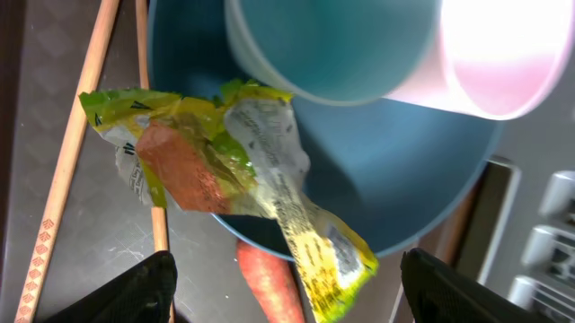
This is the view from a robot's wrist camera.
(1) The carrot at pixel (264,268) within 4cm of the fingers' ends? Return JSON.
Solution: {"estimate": false}
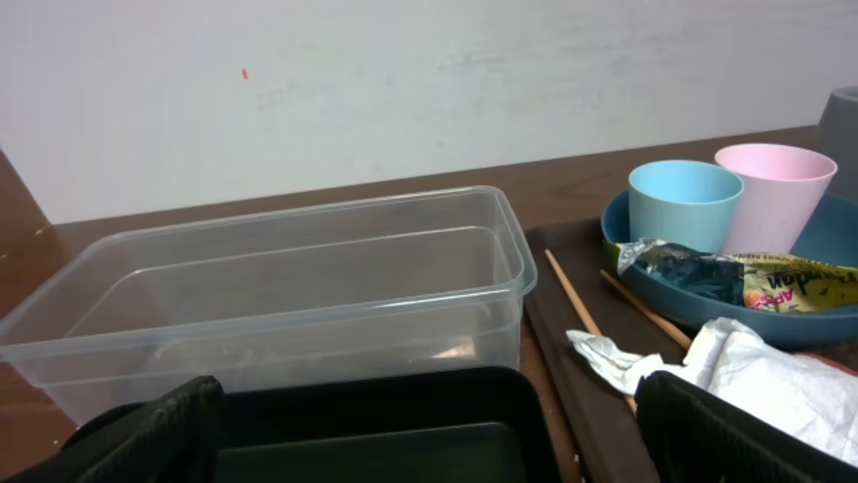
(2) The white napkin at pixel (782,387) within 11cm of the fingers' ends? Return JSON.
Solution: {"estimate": false}
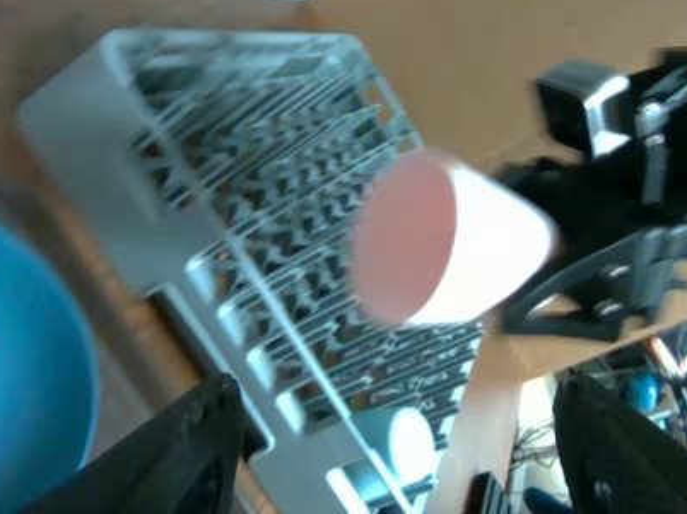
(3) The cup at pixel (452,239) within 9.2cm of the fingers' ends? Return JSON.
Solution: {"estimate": false}
